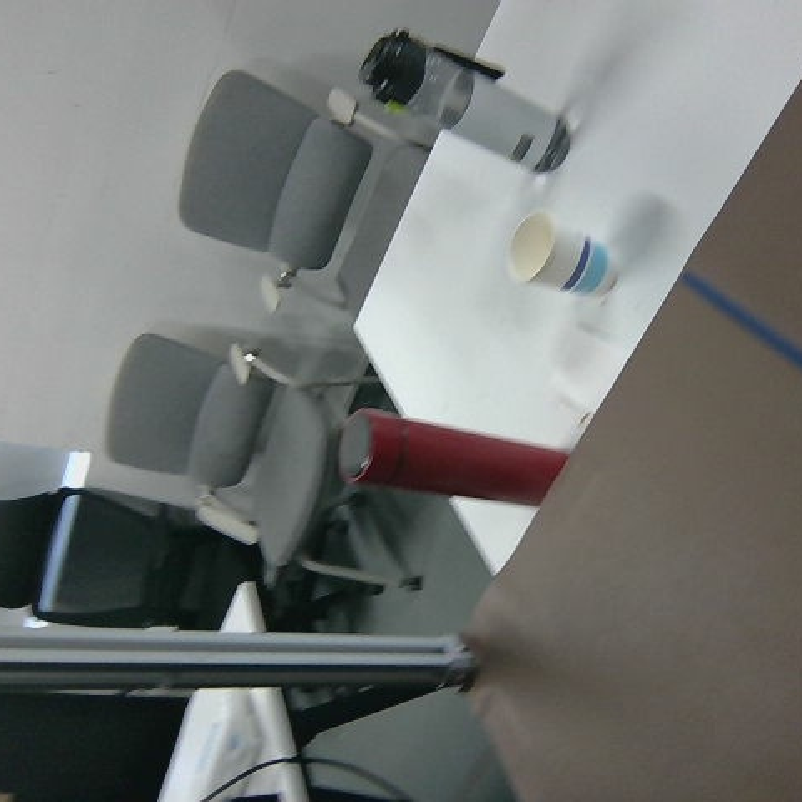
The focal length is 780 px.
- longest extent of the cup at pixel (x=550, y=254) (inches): 3.9
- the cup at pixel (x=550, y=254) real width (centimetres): 5.8
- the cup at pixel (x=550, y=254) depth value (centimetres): 74.4
